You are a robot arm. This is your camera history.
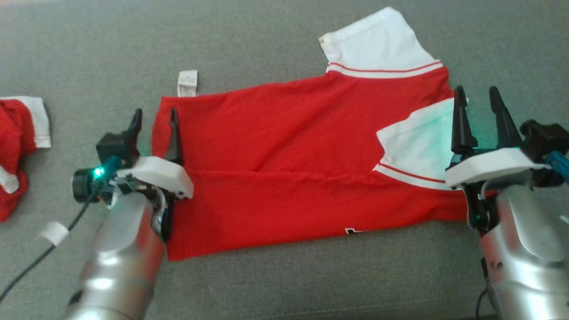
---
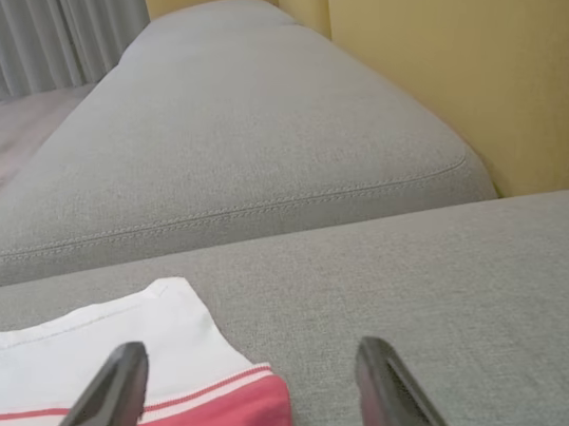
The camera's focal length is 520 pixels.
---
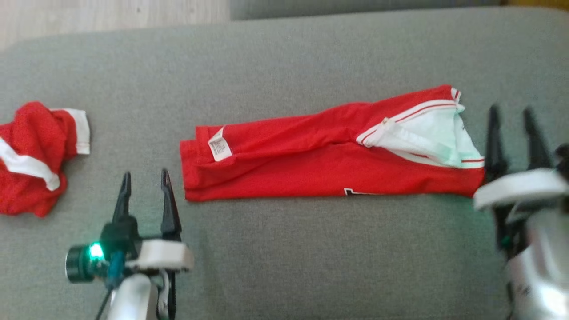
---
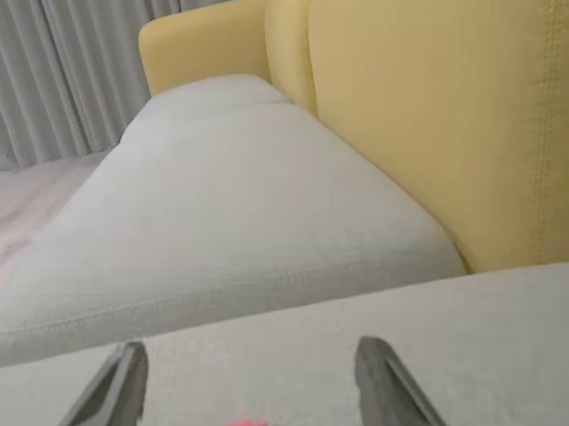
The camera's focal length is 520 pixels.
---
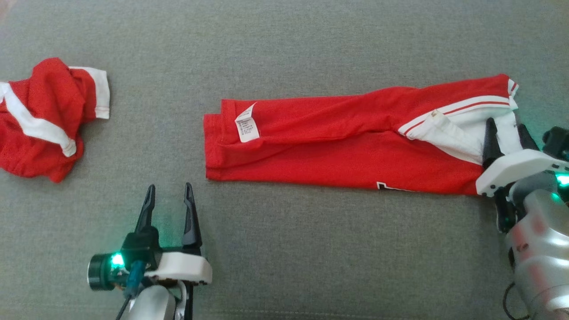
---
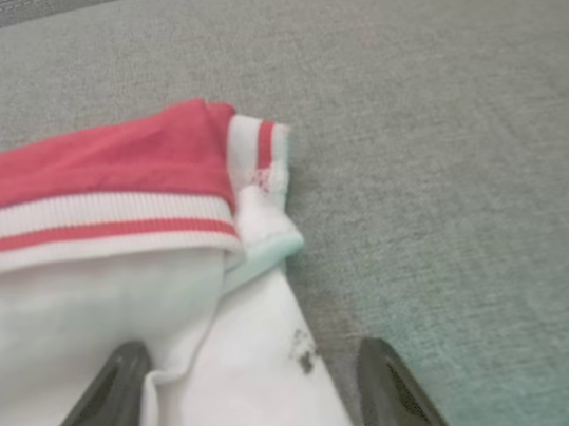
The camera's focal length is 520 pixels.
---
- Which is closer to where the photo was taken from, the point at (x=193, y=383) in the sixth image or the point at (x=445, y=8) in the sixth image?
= point at (x=193, y=383) in the sixth image
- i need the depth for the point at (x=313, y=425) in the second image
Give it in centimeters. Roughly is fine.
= 18
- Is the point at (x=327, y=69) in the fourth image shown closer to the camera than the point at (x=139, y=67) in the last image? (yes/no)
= no
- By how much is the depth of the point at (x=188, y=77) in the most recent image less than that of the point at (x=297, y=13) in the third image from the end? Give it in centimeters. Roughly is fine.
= 144
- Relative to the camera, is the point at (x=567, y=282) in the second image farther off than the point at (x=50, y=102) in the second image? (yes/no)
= no
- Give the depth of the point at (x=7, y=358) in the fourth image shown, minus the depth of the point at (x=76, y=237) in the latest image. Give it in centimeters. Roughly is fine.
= 41
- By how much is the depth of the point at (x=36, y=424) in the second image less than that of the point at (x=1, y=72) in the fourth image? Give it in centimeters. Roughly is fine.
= 321
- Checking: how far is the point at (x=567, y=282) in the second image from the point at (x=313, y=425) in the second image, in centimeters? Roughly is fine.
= 15
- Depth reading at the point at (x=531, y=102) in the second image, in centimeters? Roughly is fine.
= 51
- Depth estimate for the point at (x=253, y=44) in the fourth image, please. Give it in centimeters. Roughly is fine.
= 267
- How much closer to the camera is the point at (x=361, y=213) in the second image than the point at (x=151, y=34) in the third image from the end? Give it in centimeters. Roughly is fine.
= 221
